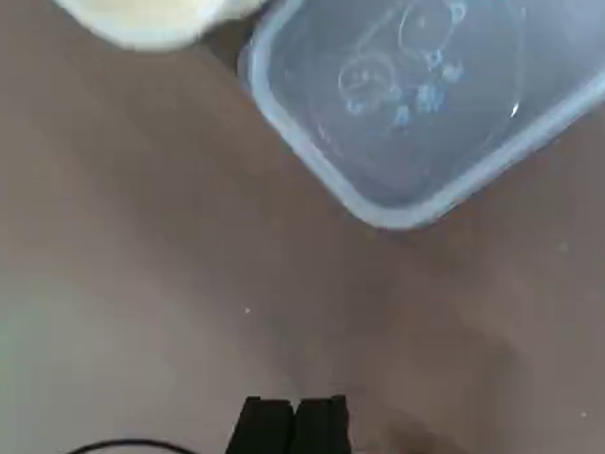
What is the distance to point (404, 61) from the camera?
8.39 inches

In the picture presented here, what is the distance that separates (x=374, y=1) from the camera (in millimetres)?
208

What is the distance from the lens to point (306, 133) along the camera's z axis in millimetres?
239

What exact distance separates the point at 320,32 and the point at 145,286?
7.30 inches

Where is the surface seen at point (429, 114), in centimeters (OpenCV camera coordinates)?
(5.5, -4.8, 21.8)

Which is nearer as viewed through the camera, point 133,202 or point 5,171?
point 133,202

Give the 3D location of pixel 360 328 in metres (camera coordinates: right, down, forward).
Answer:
(0.032, 0.056, 0.276)

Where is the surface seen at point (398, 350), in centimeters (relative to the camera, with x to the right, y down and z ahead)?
(5.3, 6.9, 27.4)

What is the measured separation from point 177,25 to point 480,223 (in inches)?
6.11

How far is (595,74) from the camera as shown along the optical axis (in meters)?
0.19

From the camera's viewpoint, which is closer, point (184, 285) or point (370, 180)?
point (370, 180)

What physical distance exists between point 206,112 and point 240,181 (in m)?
0.04

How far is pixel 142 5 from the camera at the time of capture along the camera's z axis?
14.8cm

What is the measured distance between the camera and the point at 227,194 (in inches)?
10.57

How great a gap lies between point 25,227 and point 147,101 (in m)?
0.13

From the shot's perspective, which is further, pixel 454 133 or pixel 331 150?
pixel 331 150

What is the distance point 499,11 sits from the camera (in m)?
0.20

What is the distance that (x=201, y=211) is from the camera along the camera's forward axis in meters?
0.28

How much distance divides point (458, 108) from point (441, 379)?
5.78 inches

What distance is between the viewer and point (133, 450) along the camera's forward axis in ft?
1.29

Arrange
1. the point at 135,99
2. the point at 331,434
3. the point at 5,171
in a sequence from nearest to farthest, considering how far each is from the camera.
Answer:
the point at 331,434
the point at 135,99
the point at 5,171

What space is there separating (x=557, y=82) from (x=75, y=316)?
1.046 feet

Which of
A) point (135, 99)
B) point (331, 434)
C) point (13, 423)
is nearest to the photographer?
point (331, 434)
